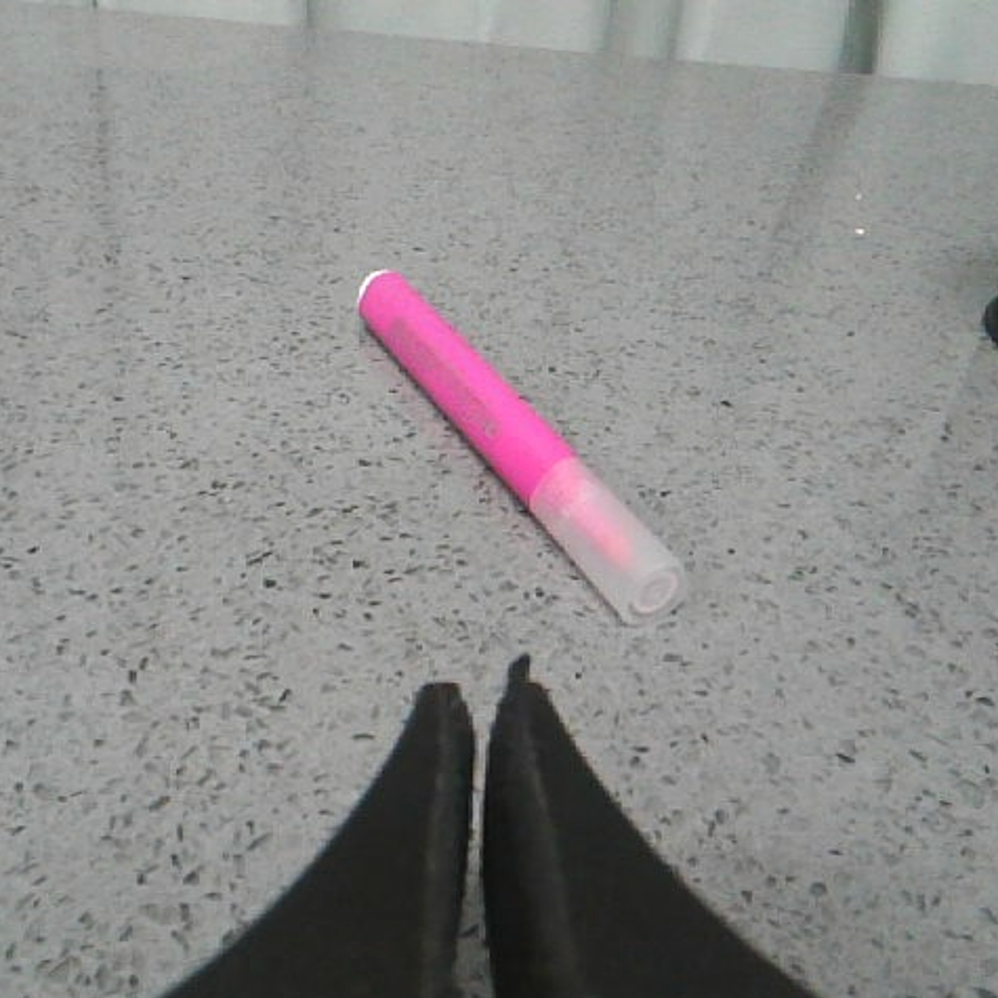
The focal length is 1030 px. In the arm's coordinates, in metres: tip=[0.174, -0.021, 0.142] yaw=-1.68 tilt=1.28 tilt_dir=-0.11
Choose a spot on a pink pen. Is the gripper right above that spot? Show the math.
Pink pen: pixel (511, 440)
Spot straight below the gripper: (467, 951)
Offset right in the picture ≈ 0.007 m
Offset up in the picture ≈ 0.111 m
Picture right, in the arm's axes = (cos(yaw), sin(yaw)) = (cos(-1.68), sin(-1.68)) = (-0.109, -0.994)
Picture up, in the arm's axes = (-sin(yaw), cos(yaw)) = (0.994, -0.109)
Move = offset right × picture right + offset up × picture up = 0.007 × (-0.109, -0.994) + 0.111 × (0.994, -0.109) = (0.110, -0.019) m
Target = tip + move = (0.174, -0.021) + (0.110, -0.019) = (0.284, -0.040) m
Length of the move = √(0.110² + (-0.019)²) = 0.112 m
Lined up (within 0.02 m)? 0.112 ≥ 0.02, so no
